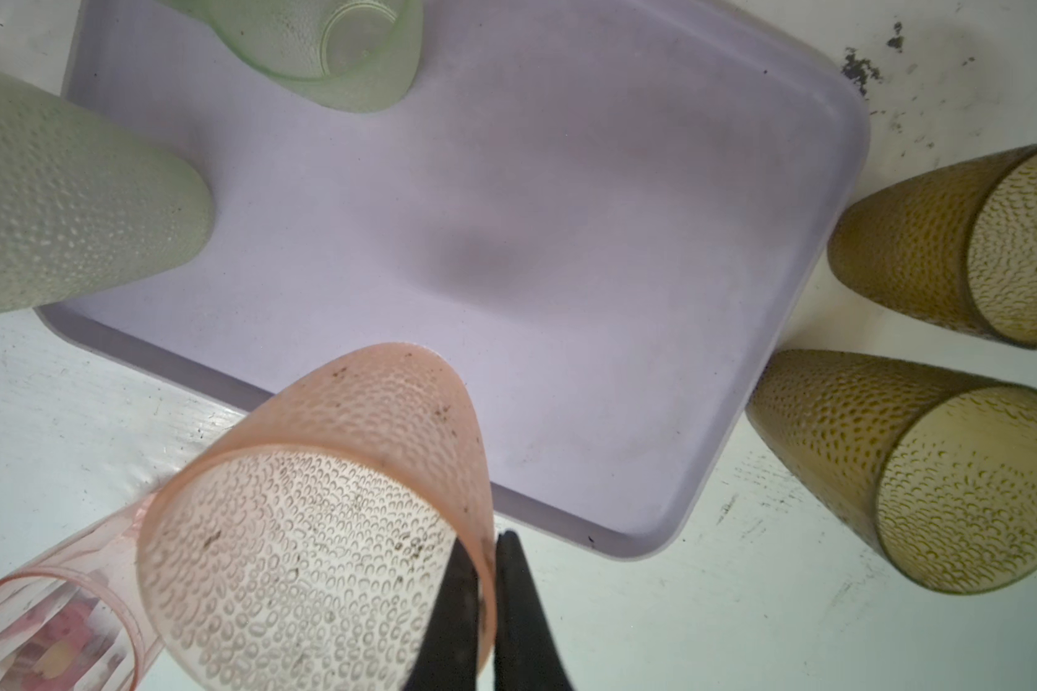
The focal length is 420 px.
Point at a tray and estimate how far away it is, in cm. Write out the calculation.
Location: (573, 220)
Edges: (76, 41), (783, 323)
Span in the image = sqrt((783 - 76)^2 + (323 - 41)^2) = 761 px
True span: about 38.7 cm
Depth = focal length * true span / span in the image = 420 * 38.7 / 761 = 21.4 cm
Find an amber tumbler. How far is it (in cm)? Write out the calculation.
Location: (977, 527)
Edges: (893, 563), (934, 367)
Span in the image = sqrt((934 - 893)^2 + (563 - 367)^2) = 200 px
True span: about 7.1 cm
Depth = focal length * true span / span in the image = 420 * 7.1 / 200 = 14.9 cm
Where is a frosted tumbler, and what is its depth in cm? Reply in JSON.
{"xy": [297, 537], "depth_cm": 12.2}
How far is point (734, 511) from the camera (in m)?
0.254
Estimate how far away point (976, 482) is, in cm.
16.9
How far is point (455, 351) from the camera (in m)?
0.233
